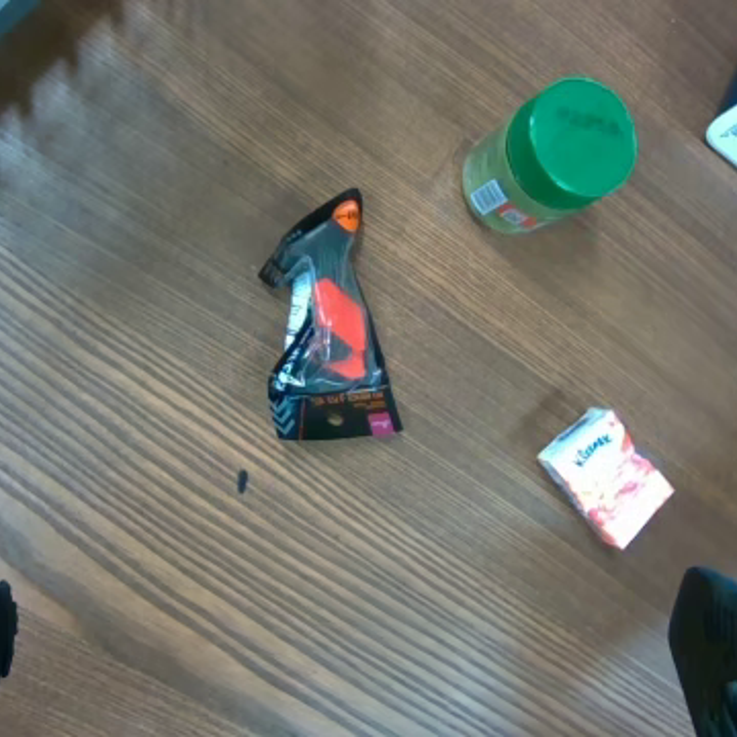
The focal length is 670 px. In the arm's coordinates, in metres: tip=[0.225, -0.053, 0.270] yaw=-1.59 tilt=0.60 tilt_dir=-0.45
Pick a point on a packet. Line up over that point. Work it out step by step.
Packet: at (328, 385)
Going straight down, the gripper lands at: (196, 469)
Offset right in the image ≈ 0.071 m
Offset up in the image ≈ 0.047 m
Image right, in the arm's axes = (cos(yaw), sin(yaw)) = (cos(-1.59), sin(-1.59)) = (-0.019, -1.000)
Image up, in the arm's axes = (-sin(yaw), cos(yaw)) = (1.000, -0.019)
Move = offset right × image right + offset up × image up = 0.071 × (-0.019, -1.000) + 0.047 × (1.000, -0.019) = (0.046, -0.072) m
Goal = tip + move = (0.225, -0.053) + (0.046, -0.072) = (0.271, -0.125) m
Distance to move = √(0.046² + (-0.072)²) = 0.085 m
Lined up already (within 0.02 m)? 0.085 ≥ 0.02, so no
